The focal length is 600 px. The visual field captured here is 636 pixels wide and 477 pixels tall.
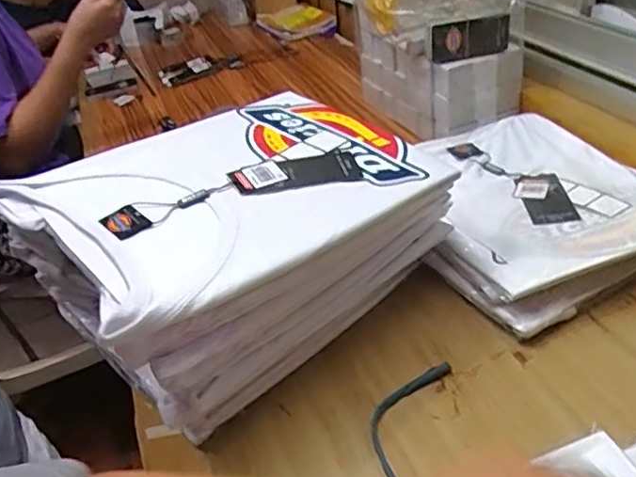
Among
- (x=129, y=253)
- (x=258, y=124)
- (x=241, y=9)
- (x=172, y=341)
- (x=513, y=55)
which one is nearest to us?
(x=172, y=341)

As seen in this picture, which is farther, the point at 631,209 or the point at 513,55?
the point at 513,55

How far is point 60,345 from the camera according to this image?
1309 millimetres

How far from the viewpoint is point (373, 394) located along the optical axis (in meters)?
0.537

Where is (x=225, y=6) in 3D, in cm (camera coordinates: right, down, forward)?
(-24.8, -62.2, 161.4)

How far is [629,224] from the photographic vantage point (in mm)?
631

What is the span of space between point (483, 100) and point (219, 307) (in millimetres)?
588

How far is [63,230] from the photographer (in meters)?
0.537

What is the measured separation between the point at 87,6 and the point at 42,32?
1.706ft

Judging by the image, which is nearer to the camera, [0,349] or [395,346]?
[395,346]

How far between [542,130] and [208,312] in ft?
1.938

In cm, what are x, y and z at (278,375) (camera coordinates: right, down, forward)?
(-3.6, 12.8, 55.9)

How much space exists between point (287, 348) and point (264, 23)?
4.400 feet

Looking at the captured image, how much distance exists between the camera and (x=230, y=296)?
428mm

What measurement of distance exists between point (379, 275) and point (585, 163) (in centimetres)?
33.4

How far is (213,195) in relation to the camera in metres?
0.535

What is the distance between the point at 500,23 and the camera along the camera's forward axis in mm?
811

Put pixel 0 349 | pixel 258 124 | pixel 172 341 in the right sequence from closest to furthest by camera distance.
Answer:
pixel 172 341, pixel 258 124, pixel 0 349

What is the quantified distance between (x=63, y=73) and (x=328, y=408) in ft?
2.808

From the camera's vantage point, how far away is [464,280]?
0.622 m

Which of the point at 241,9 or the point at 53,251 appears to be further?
the point at 241,9

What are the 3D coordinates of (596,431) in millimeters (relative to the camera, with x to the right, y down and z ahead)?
(192, 133, 419)

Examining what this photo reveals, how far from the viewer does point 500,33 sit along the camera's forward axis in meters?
0.819
